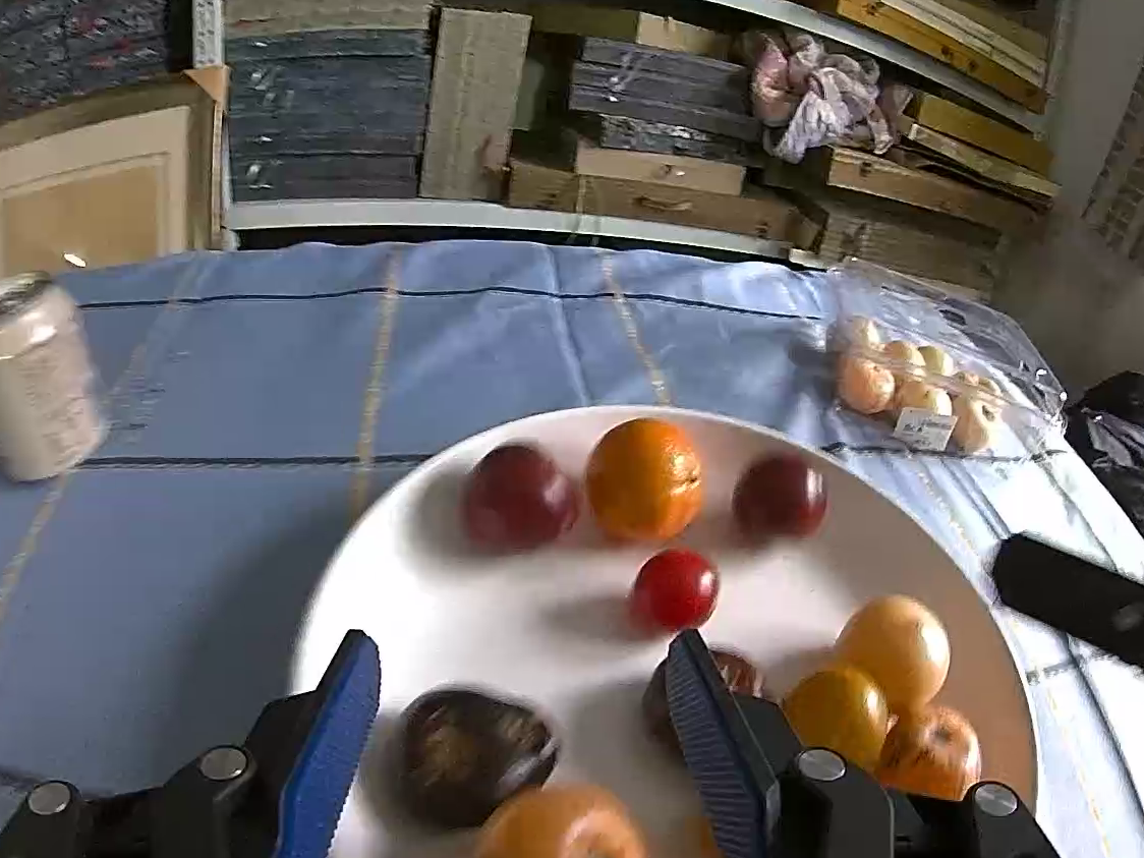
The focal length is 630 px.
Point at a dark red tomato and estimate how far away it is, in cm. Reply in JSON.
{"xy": [779, 500], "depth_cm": 23.0}
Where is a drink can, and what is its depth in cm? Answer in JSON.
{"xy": [21, 334], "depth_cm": 20.0}
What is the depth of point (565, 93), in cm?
102.8
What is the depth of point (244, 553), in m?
0.232
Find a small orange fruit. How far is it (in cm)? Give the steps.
Position in the image: (643, 476)
Edge pixels: (643, 417), (643, 541)
Size in pixels = 541 - 417 = 124 px
Actual size ≈ 4.6 cm
Distance = focal length × actual size / size in pixels = 630 × 4.6 / 124 = 23.4 cm
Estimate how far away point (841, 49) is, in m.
0.949
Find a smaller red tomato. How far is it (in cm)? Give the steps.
Position in the image: (677, 587)
Edge pixels: (633, 584), (717, 596)
Size in pixels = √((717 - 633)² + (596 - 584)²) = 85 px
Actual size ≈ 3.0 cm
Distance = focal length × actual size / size in pixels = 630 × 3.0 / 85 = 22.2 cm
